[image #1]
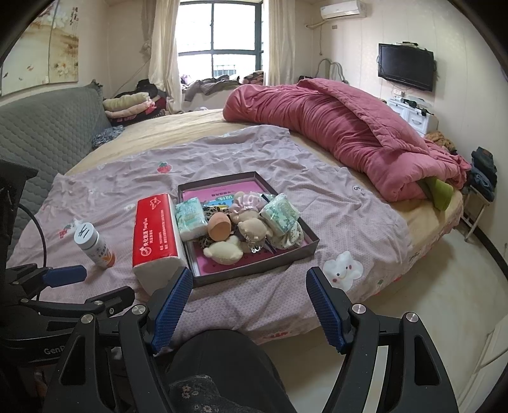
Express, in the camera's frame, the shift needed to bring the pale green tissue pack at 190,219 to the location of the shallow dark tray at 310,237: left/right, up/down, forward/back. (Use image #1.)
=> right 21.9 centimetres, down 3.5 centimetres, forward 3.5 centimetres
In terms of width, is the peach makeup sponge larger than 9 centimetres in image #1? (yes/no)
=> no
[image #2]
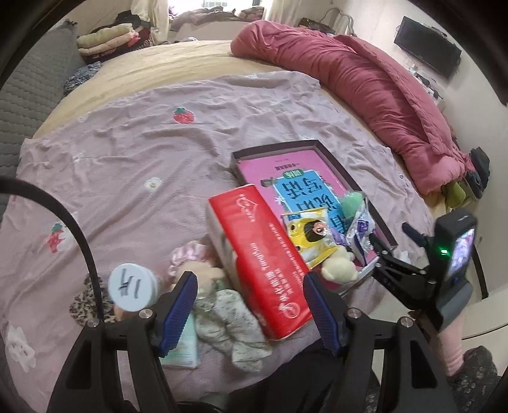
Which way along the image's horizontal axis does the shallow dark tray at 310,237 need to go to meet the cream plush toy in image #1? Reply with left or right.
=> left
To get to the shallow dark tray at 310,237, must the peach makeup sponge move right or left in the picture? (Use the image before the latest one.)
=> right
